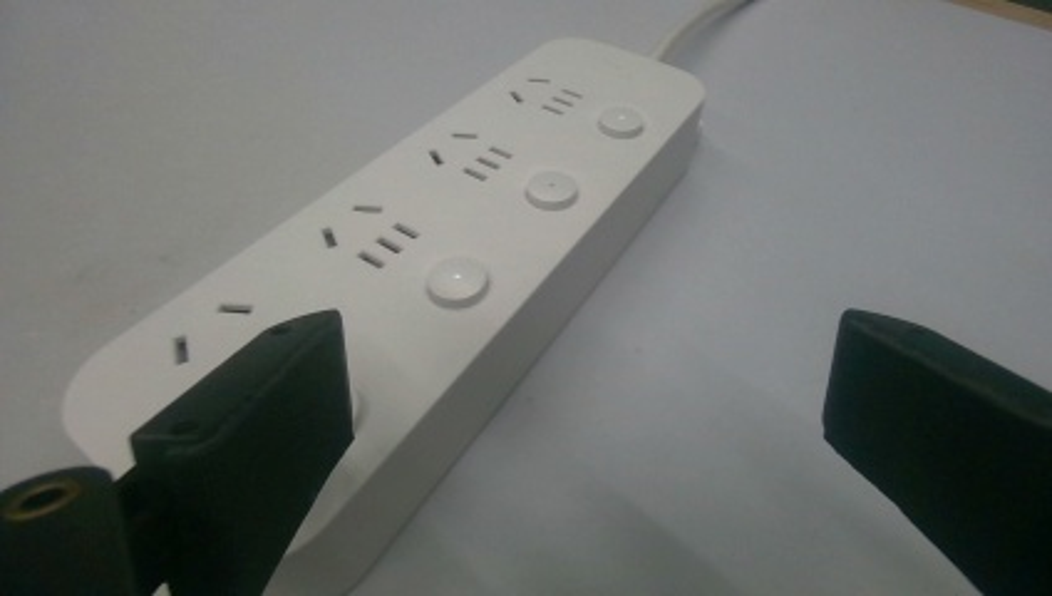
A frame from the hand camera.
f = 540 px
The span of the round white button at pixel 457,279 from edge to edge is 0.6 inches.
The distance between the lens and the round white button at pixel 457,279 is 5.1 inches.
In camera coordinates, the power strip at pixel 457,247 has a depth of 5.4 inches.
